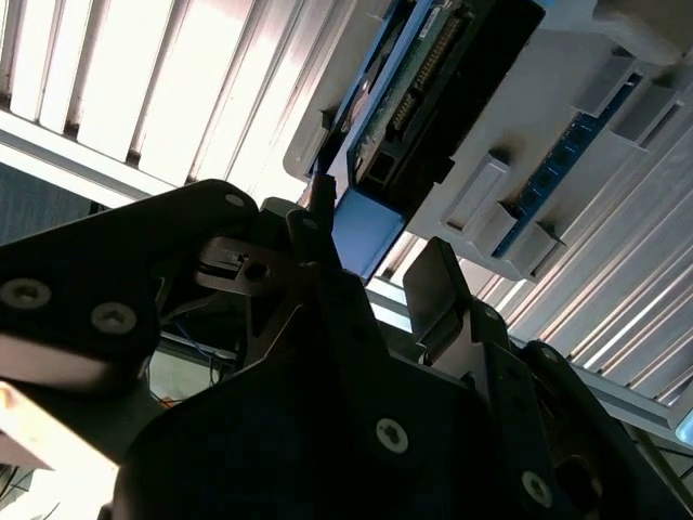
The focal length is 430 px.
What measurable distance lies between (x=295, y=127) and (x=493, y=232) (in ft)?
0.49

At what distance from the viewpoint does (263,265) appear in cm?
10.4

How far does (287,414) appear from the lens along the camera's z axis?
6.7 centimetres

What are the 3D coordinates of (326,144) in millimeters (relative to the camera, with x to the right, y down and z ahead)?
(-11, -67, 253)

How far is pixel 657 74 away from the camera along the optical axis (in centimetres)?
26.2

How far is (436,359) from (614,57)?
0.24 metres

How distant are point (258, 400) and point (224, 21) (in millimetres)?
240

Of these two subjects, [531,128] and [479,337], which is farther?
[531,128]

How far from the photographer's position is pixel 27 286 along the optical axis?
0.06 metres

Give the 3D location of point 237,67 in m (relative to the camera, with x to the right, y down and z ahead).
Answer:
(-0.064, -0.113, 0.254)

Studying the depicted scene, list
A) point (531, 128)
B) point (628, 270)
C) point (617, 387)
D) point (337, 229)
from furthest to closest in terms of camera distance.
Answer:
point (617, 387), point (628, 270), point (531, 128), point (337, 229)

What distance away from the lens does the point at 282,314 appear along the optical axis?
10.1 centimetres

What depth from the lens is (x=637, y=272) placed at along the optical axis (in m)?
0.34

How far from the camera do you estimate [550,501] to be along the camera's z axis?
0.07 m

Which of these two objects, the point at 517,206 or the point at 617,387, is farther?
the point at 617,387

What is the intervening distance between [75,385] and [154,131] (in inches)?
9.61

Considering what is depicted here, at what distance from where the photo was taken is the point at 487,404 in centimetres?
8.0

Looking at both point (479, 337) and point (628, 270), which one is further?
point (628, 270)

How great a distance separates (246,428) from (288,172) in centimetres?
23.5

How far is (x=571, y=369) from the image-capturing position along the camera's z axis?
0.11m

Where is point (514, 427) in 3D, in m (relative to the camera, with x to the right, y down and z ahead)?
(0.030, 0.030, 0.075)

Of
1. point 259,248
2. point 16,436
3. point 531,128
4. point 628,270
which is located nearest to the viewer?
point 16,436

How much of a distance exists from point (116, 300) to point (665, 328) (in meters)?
0.44
